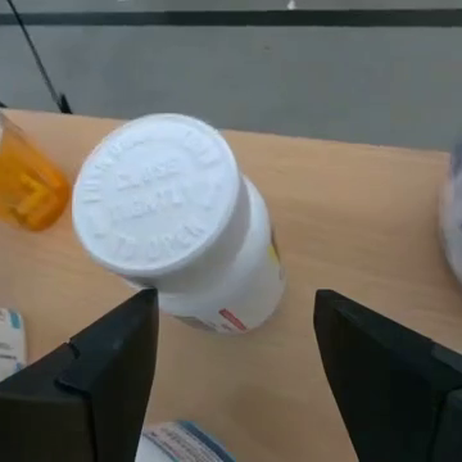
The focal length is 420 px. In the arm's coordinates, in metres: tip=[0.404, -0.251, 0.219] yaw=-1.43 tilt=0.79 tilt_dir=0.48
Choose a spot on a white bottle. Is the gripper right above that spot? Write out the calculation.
White bottle: at (180, 231)
Going straight down, the gripper lands at: (283, 339)
Error right in the image ≈ -0.009 m
Error up in the image ≈ 0.012 m
Image right, in the arm's axes = (cos(yaw), sin(yaw)) = (cos(-1.43), sin(-1.43)) = (0.140, -0.990)
Image up, in the arm's axes = (-sin(yaw), cos(yaw)) = (0.990, 0.140)
Move = error right × image right + error up × image up = -0.009 × (0.140, -0.990) + 0.012 × (0.990, 0.140) = (0.011, 0.011) m
Target = tip + move = (0.404, -0.251) + (0.011, 0.011) = (0.415, -0.240) m
Distance to move = √(0.011² + 0.011²) = 0.016 m
Lined up (within 0.02 m)? 0.016 < 0.02, so yes
